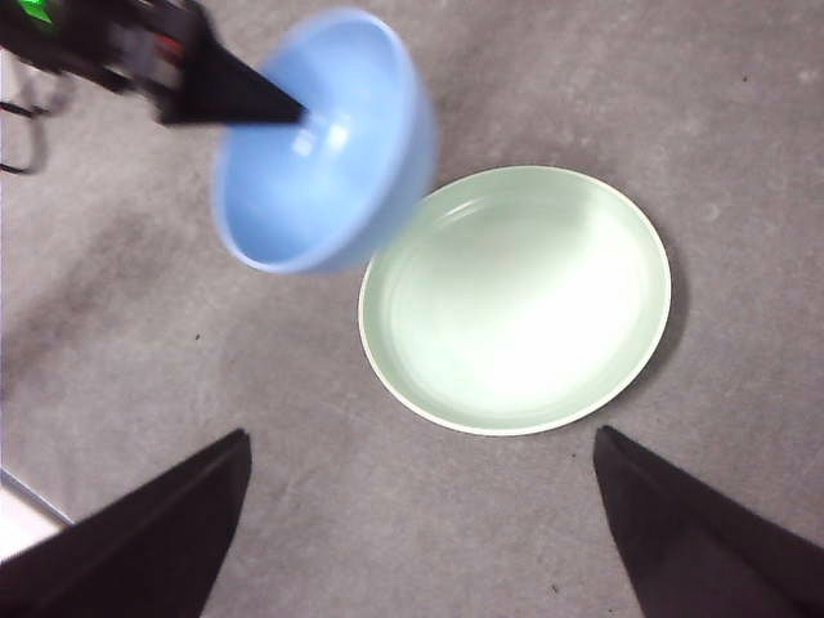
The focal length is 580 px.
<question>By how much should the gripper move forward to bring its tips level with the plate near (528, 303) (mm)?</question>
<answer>In the gripper's forward direction, the gap from the tips to the plate near (528, 303) measures 259 mm.</answer>
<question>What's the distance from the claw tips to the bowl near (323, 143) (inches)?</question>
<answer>The gap between the jaw tips and the bowl near (323, 143) is about 11.4 in.</answer>
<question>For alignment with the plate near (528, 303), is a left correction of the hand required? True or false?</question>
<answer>False.</answer>
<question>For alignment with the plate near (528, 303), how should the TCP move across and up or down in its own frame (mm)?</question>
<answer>To center the plate near (528, 303) on the tool axis, the gripper moves 71 mm right and 66 mm down.</answer>
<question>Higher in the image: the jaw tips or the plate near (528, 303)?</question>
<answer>The plate near (528, 303) is higher in the image.</answer>
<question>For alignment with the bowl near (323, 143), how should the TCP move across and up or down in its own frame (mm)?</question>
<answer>The sideways and vertical offset from the gripper's axis to the bowl near (323, 143) is 63 mm left and 35 mm up.</answer>
